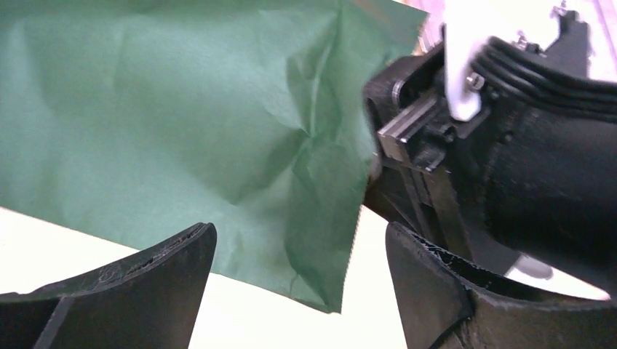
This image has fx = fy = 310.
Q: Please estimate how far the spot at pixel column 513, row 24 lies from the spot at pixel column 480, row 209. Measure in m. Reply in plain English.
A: A straight line from the spot at pixel column 513, row 24 to the spot at pixel column 480, row 209 would be 0.058 metres long.
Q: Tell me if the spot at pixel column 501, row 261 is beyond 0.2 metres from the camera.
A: No.
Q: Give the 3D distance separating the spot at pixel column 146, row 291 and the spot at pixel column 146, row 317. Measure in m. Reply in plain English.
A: The spot at pixel column 146, row 317 lies at a distance from the spot at pixel column 146, row 291 of about 0.008 metres.
